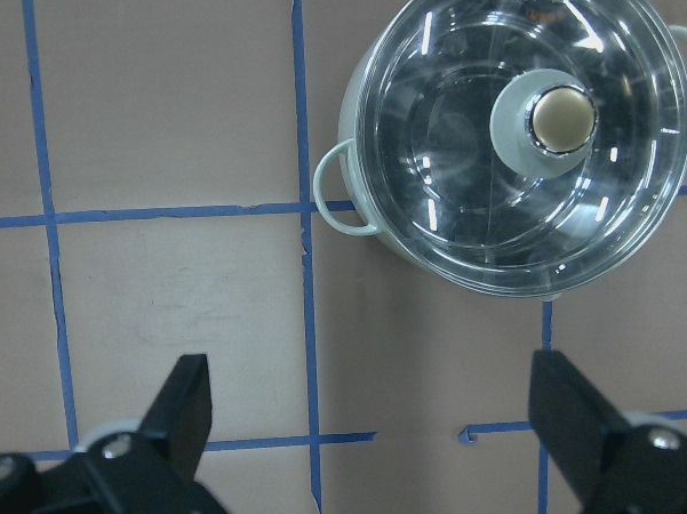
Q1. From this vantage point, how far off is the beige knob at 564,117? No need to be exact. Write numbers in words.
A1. thirty-two centimetres

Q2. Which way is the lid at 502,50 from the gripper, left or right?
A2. right

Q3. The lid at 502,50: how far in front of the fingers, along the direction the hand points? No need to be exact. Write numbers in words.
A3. thirty centimetres

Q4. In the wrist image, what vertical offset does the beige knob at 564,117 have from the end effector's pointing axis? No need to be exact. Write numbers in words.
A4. eight centimetres up

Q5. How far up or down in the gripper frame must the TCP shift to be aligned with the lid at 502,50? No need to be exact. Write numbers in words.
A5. thirteen centimetres up

